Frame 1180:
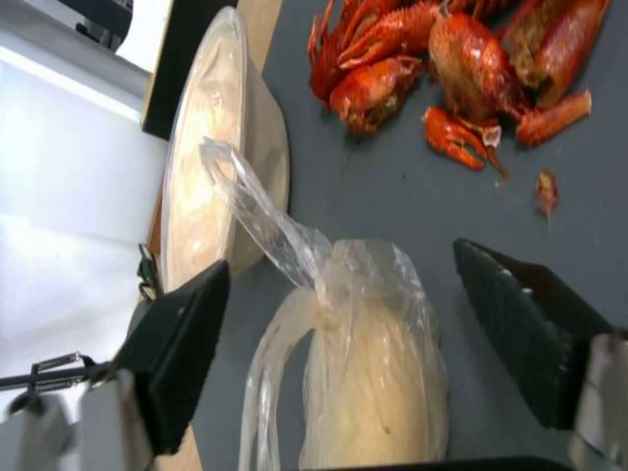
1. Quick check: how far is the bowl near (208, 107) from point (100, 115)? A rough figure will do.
296 millimetres
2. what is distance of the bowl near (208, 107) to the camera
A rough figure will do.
318 millimetres
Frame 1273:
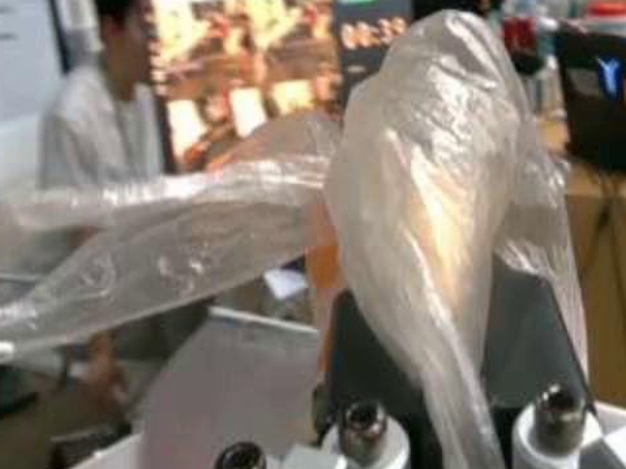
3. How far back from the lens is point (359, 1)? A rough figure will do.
1411 millimetres
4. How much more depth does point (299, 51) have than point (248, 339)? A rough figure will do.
930 millimetres
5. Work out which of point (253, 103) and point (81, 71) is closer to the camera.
point (253, 103)
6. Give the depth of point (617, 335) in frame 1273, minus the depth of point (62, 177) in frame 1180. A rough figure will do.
931 millimetres
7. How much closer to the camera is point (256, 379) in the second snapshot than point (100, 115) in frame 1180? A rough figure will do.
67 millimetres
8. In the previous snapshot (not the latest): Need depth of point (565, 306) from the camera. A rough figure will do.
82 millimetres
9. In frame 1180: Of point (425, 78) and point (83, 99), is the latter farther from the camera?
yes
